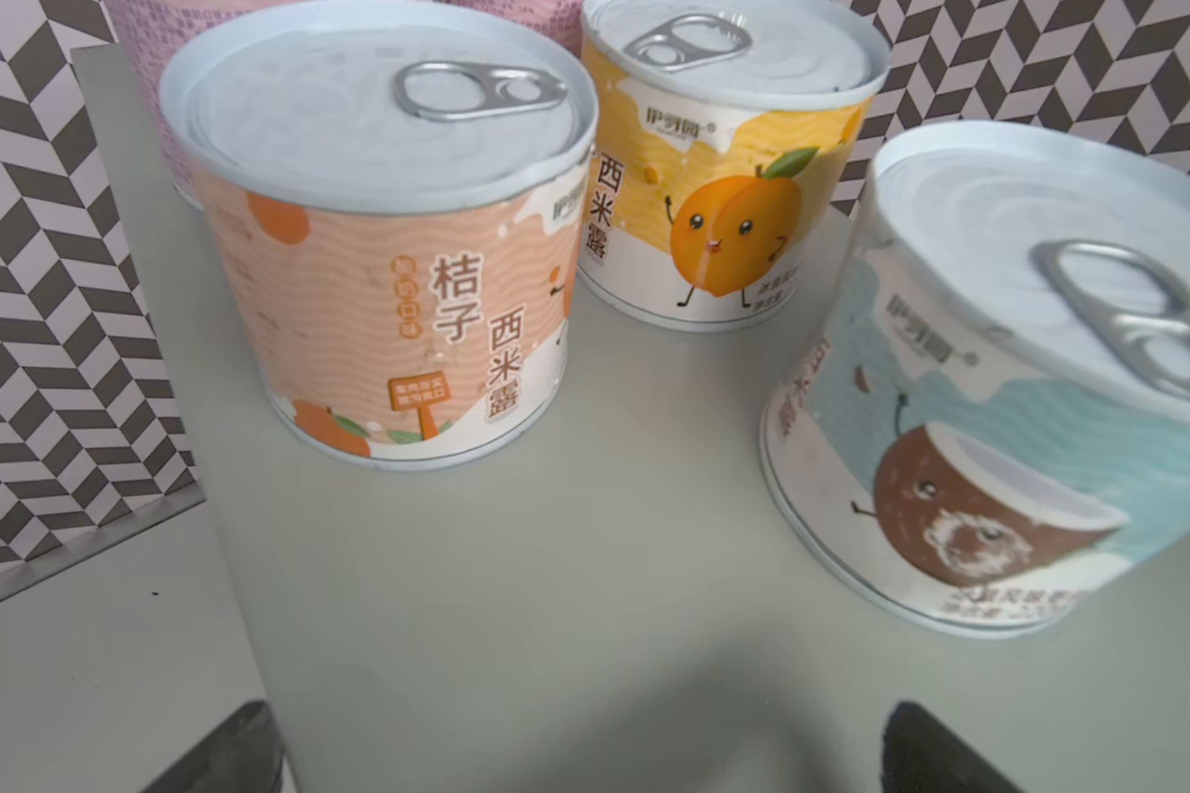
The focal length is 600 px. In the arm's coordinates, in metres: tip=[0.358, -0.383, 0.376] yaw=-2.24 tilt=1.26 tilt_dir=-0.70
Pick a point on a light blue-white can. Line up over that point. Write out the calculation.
Light blue-white can: at (1090, 343)
Spot straight below the gripper: (564, 756)
Offset right in the image ≈ 0.070 m
Offset up in the image ≈ 0.034 m
Image right, in the arm's axes = (cos(yaw), sin(yaw)) = (cos(-2.24), sin(-2.24)) = (-0.620, -0.784)
Image up, in the arm's axes = (-sin(yaw), cos(yaw)) = (0.784, -0.620)
Move = offset right × image right + offset up × image up = 0.070 × (-0.620, -0.784) + 0.034 × (0.784, -0.620) = (-0.017, -0.076) m
Goal = tip + move = (0.358, -0.383) + (-0.017, -0.076) = (0.341, -0.459) m
Length of the move = √((-0.017)² + (-0.076)²) = 0.078 m
Lined up before moving (within 0.02 m)? 0.078 ≥ 0.02, so no
